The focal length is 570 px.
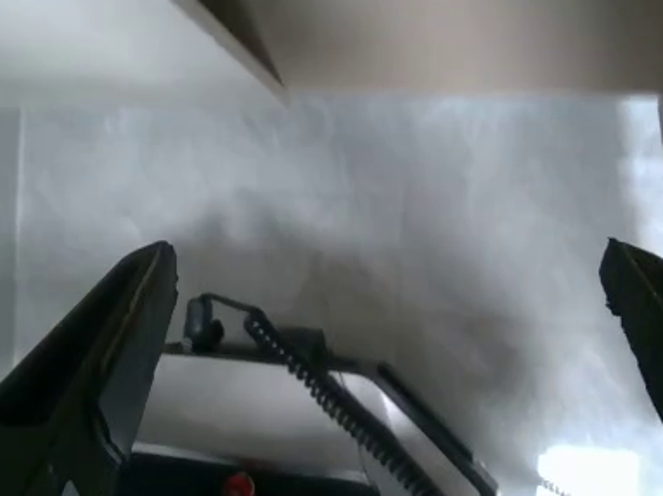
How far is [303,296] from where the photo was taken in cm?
75.8

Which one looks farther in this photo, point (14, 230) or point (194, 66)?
point (14, 230)

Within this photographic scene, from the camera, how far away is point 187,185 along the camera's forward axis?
794 millimetres

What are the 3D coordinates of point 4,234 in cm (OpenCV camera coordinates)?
(-47.0, -1.9, 83.0)

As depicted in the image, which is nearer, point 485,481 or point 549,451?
point 485,481

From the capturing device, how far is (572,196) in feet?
2.229

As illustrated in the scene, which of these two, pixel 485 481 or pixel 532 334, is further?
pixel 532 334

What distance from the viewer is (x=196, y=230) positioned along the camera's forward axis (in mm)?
793

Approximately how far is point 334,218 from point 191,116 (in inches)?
9.68

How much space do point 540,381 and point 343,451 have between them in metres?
0.305

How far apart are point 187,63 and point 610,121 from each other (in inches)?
19.14

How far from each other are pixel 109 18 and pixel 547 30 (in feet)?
1.276

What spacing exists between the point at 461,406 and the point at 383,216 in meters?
0.261

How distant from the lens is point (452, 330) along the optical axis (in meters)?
0.707

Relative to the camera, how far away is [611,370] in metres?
0.656

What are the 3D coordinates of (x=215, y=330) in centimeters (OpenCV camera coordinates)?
(-11.5, 8.3, 56.7)

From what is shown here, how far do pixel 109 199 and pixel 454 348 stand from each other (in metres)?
0.521

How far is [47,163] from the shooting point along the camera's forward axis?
839 mm

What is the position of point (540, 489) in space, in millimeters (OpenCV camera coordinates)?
(255, 295, 669)

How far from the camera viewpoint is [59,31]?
1.447 feet

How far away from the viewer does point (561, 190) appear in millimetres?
683
